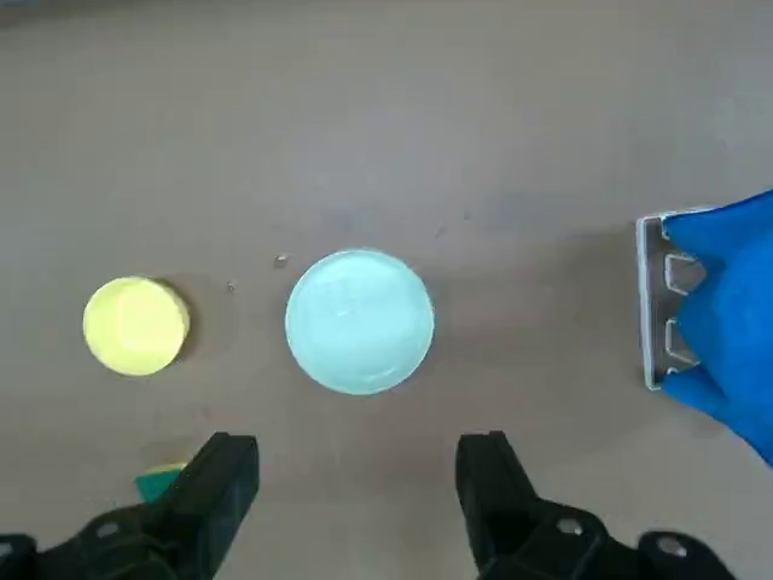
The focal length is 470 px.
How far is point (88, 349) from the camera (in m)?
0.61
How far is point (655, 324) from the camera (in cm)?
59.9
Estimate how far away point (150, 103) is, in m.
0.56
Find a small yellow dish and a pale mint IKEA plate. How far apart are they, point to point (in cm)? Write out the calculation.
Small yellow dish: pixel (135, 317), depth ≈ 59.1 cm
Pale mint IKEA plate: pixel (358, 317), depth ≈ 59.9 cm
Difference in the image plane ≈ 28.2 cm
Depth difference = 59.9 - 59.1 = 0.8 cm
Straight-line distance = √(difference in the image plane² + depth difference²) = √(28.2² + 0.8²) = 28.2 cm
